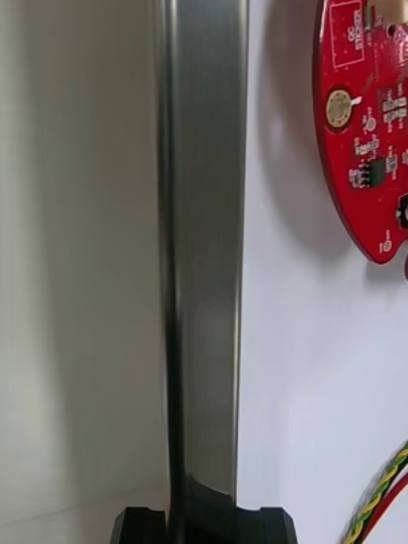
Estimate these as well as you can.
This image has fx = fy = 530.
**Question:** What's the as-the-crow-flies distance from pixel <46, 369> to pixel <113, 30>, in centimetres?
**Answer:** 7.2 centimetres

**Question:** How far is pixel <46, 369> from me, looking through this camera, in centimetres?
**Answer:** 11.6 centimetres

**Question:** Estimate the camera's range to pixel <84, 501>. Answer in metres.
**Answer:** 0.133 metres

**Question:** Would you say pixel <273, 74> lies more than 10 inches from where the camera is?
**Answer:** nope

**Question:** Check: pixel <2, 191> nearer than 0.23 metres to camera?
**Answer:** yep

